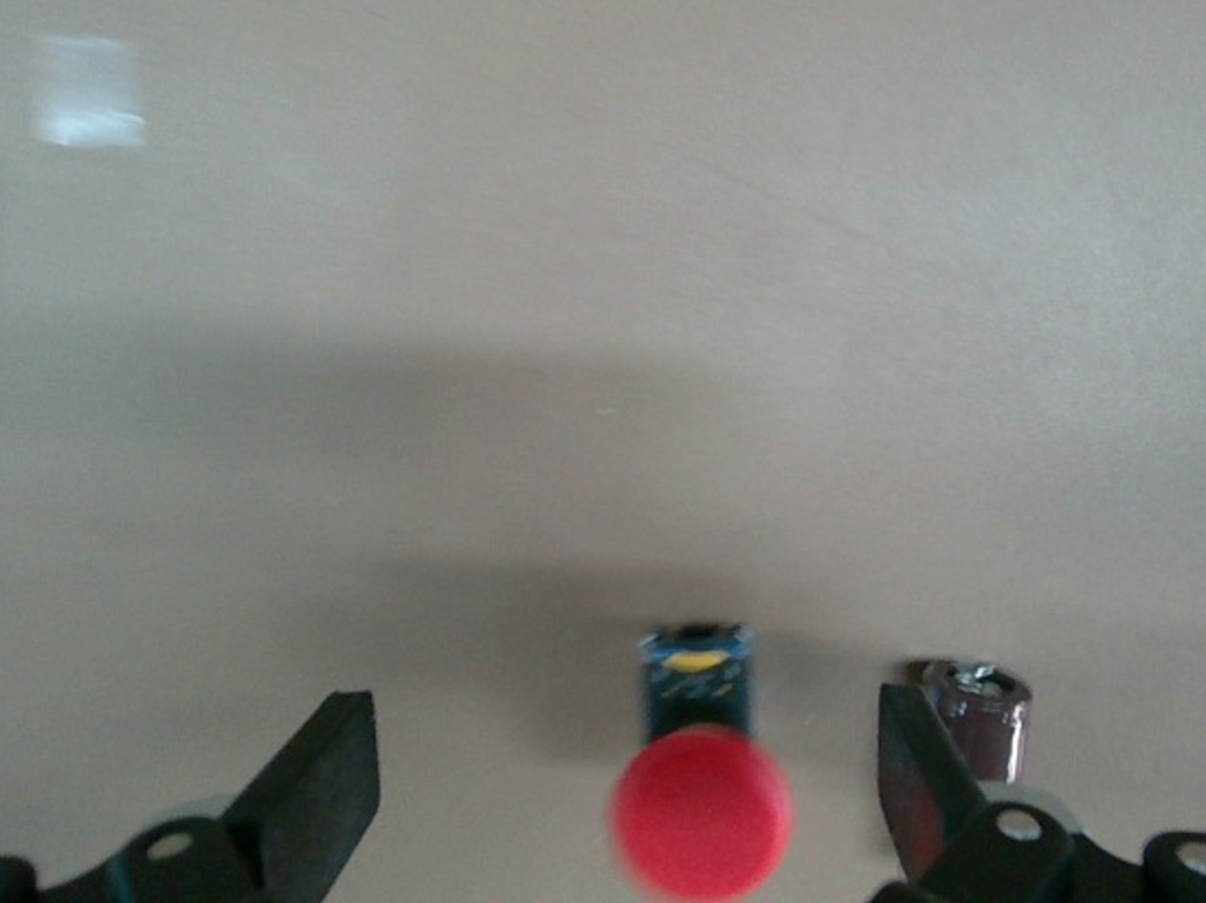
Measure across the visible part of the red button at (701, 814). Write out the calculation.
Physical size ≈ 4.2 cm
Endpoints: (611, 814), (791, 814)
Apparent size = 791 - 611 = 180 px
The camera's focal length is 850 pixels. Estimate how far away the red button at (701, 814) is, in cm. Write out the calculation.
Distance = focal length * physical size / apparent size = 850 * 4.2 / 180 = 19.8 cm
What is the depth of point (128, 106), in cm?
24.0
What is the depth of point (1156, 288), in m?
0.242
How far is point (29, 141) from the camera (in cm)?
24.1
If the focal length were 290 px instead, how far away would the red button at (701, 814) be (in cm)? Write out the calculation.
Distance = focal length * physical size / apparent size = 290 * 4.2 / 180 = 6.8 cm
